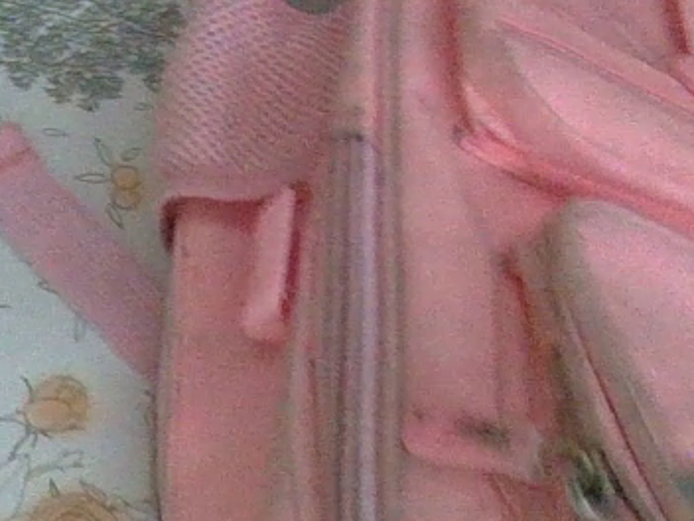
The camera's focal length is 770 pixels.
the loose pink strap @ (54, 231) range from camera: 247 millimetres
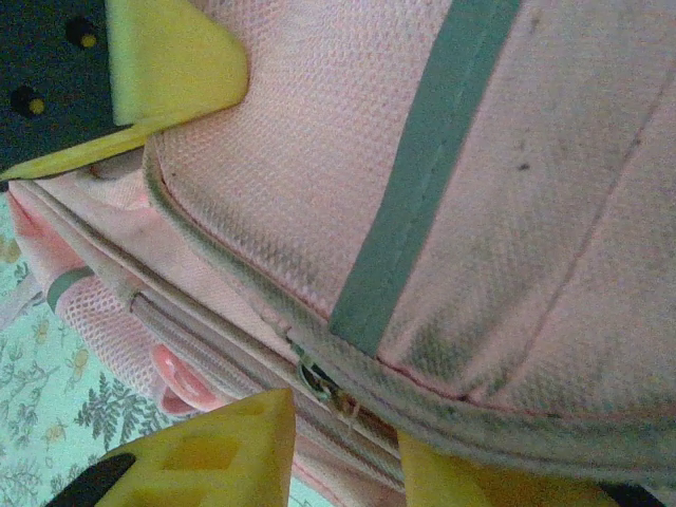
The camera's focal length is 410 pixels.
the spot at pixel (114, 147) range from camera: 98 millimetres
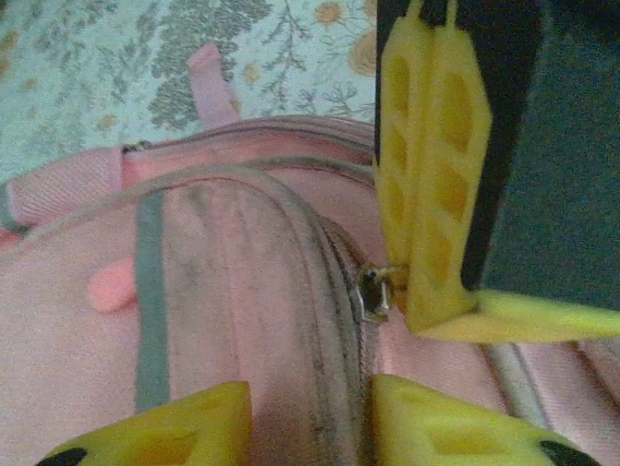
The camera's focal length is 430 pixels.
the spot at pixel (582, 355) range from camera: 110 millimetres
